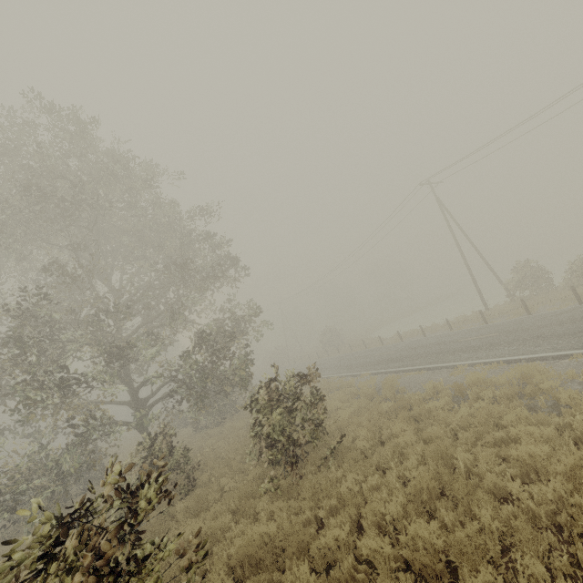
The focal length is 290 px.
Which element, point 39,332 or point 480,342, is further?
point 480,342

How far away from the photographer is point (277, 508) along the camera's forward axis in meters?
7.16

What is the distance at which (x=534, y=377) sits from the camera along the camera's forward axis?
28.2ft

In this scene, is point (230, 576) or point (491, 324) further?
point (491, 324)

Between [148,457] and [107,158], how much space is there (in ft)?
49.2

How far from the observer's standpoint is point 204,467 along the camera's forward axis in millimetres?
11477

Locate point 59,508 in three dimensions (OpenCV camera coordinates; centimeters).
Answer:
(-334, 313, 420)

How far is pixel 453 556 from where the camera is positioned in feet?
14.1

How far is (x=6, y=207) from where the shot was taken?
498 inches

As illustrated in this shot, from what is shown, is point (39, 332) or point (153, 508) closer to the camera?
point (153, 508)

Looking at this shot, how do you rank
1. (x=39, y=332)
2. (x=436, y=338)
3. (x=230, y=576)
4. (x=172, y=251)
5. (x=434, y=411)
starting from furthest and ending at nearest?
1. (x=436, y=338)
2. (x=172, y=251)
3. (x=39, y=332)
4. (x=434, y=411)
5. (x=230, y=576)

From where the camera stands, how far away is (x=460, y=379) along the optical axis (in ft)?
37.1

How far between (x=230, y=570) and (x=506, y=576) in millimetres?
5042

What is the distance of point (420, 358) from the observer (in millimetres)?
16203

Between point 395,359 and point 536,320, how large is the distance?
7427 millimetres

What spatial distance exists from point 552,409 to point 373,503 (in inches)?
202

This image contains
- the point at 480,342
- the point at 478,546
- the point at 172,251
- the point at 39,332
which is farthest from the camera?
the point at 172,251

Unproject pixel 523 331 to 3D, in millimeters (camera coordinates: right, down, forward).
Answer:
(10650, 1820, 13391)

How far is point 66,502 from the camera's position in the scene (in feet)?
48.1

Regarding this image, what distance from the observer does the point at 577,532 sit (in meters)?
3.78
